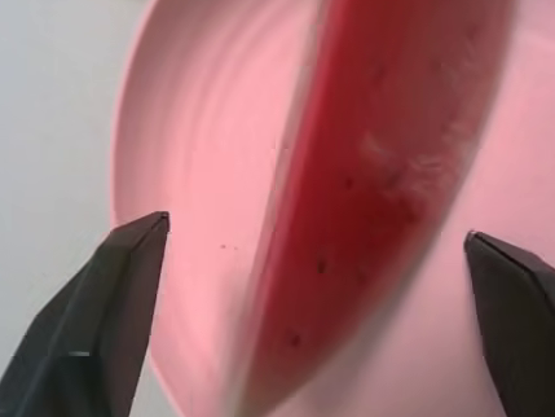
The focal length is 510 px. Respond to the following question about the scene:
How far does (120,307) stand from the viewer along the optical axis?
0.298 ft

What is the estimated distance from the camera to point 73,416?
0.268 ft

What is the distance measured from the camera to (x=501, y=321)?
108 millimetres

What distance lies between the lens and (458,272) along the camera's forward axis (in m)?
0.145

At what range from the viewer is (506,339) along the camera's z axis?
0.105m

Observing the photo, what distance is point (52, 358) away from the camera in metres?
0.077

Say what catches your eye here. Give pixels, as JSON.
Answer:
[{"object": "watermelon wedge", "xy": [380, 161]}]

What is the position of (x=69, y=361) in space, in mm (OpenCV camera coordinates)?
(-32, 23, 78)

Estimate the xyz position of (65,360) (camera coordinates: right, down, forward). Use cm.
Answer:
(-3.2, 2.3, 7.7)

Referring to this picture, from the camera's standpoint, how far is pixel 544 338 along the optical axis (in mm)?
91

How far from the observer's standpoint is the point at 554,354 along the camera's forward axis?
8.8 cm
